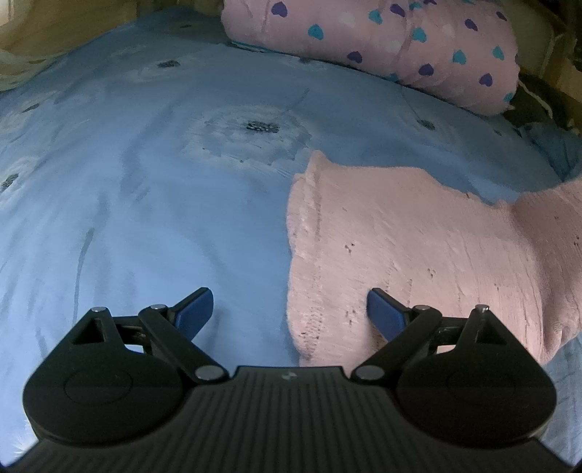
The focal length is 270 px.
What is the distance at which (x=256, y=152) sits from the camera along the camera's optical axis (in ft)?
1.006

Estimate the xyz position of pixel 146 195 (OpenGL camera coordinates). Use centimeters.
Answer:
(-14.4, 3.4, -24.3)

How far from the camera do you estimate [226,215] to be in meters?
0.240

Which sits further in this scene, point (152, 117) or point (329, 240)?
point (152, 117)

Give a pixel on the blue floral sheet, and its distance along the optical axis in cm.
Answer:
[146,182], 25.4 cm

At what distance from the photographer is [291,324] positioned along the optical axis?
14.9 centimetres

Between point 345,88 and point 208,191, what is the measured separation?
42.7 centimetres

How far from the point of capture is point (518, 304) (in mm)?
189

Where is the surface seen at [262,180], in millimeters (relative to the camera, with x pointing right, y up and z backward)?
(-29, 50, -276)

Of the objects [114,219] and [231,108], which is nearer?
[114,219]

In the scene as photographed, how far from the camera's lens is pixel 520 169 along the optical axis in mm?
462

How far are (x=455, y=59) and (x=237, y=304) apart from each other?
29.46 inches

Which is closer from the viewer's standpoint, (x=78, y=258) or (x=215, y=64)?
(x=78, y=258)

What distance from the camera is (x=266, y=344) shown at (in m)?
0.170

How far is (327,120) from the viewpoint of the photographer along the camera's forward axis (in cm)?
40.2

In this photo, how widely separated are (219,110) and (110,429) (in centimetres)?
40.7

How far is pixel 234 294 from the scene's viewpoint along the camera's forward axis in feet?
0.628

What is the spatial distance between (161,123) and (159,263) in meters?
0.230
